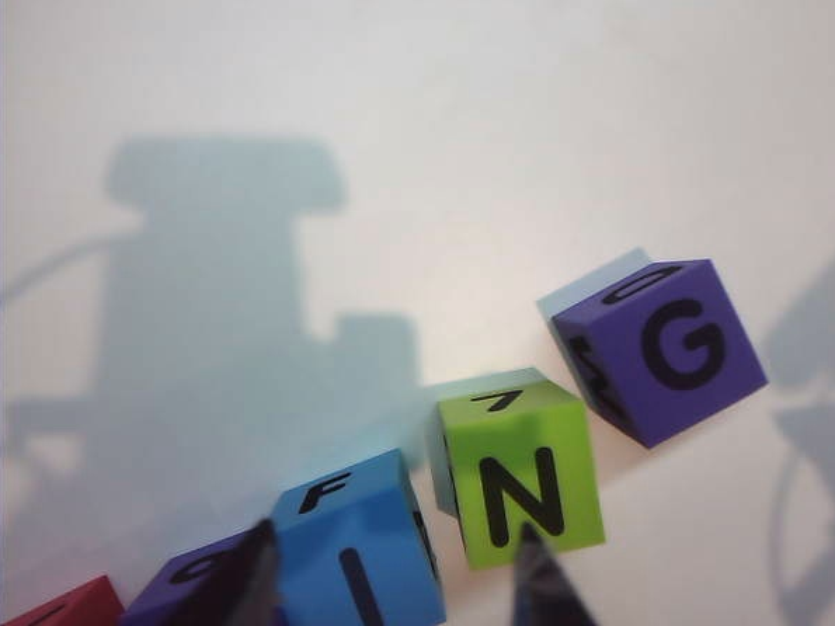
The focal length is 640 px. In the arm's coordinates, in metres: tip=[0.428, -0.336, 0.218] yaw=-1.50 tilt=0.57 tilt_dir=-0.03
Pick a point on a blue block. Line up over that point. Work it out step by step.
Blue block: at (357, 559)
Spot straight below the gripper: (408, 406)
Gap right in the picture ≈ -0.014 m
Gap up in the picture ≈ -0.046 m
Picture right, in the arm's axes = (cos(yaw), sin(yaw)) = (cos(-1.50), sin(-1.50)) = (0.071, -0.997)
Picture up, in the arm's axes = (-sin(yaw), cos(yaw)) = (0.997, 0.071)
Move = gap right × picture right + gap up × picture up = -0.014 × (0.071, -0.997) + (-0.046) × (0.997, 0.071) = (-0.047, 0.011) m
Target = tip + move = (0.428, -0.336) + (-0.047, 0.011) = (0.381, -0.325) m
Length of the move = √((-0.047)² + 0.011²) = 0.048 m
Lined up to begin with (within 0.02 m)? 0.048 ≥ 0.02, so no
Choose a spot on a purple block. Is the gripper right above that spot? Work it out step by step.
Purple block: at (660, 353)
Spot straight below the gripper: (408, 406)
Gap right in the picture ≈ 0.089 m
Gap up in the picture ≈ 0.027 m
Picture right, in the arm's axes = (cos(yaw), sin(yaw)) = (cos(-1.50), sin(-1.50)) = (0.071, -0.997)
Picture up, in the arm's axes = (-sin(yaw), cos(yaw)) = (0.997, 0.071)
Move = gap right × picture right + gap up × picture up = 0.089 × (0.071, -0.997) + 0.027 × (0.997, 0.071) = (0.033, -0.087) m
Target = tip + move = (0.428, -0.336) + (0.033, -0.087) = (0.461, -0.423) m
Length of the move = √(0.033² + (-0.087)²) = 0.093 m
Lined up (within 0.02 m)? 0.093 ≥ 0.02, so no
